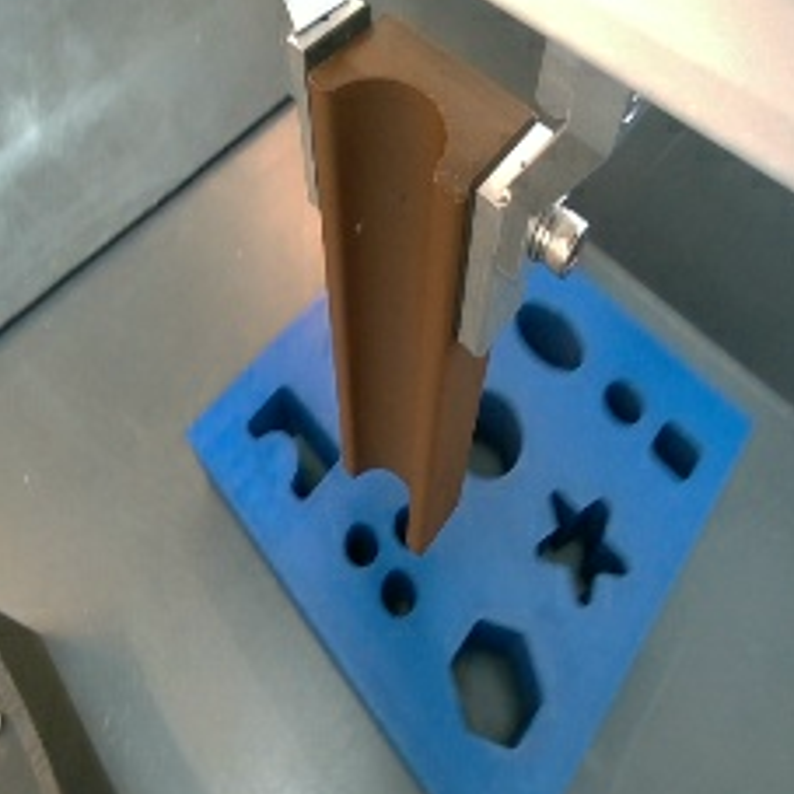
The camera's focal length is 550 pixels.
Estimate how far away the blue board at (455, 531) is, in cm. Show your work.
Physical size ≈ 22.5 cm
Edge pixels: (334, 653), (651, 337)
Apparent size = sqrt((651 - 334)^2 + (653 - 337)^2) = 448 px
Distance from the camera = focal length * physical size / apparent size = 550 * 22.5 / 448 = 27.6 cm
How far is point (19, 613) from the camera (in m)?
0.31
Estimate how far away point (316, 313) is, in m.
0.34
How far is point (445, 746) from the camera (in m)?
0.24
